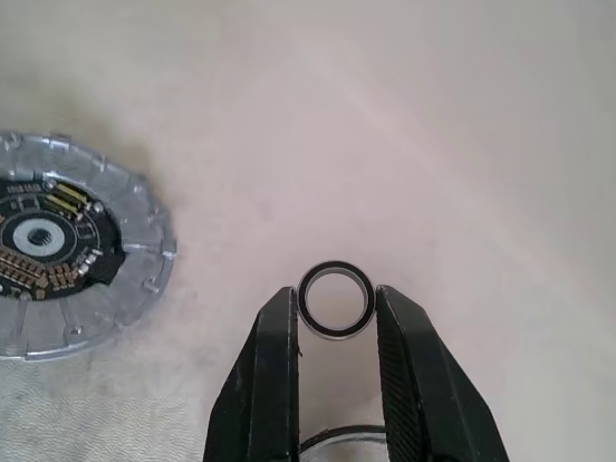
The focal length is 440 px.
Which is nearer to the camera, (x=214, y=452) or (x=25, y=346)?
(x=214, y=452)

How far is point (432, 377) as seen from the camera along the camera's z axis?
73 mm

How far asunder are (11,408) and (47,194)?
7.5cm

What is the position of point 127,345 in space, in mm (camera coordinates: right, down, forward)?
(-63, 40, 151)

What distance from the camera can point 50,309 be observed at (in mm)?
132

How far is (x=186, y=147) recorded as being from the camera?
0.651 ft

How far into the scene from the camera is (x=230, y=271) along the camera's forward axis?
173 millimetres

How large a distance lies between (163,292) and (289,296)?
3.18 inches

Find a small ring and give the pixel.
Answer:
(337, 299)

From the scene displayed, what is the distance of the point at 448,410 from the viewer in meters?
0.07

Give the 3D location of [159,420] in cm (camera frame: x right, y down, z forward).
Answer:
(-4.9, 6.2, 14.1)

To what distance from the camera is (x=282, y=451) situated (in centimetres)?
6.1

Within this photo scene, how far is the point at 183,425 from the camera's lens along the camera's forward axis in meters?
0.14

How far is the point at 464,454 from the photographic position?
63 mm

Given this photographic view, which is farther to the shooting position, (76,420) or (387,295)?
(76,420)

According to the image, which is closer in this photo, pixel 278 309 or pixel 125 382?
pixel 278 309

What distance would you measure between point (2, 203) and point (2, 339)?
0.06 meters
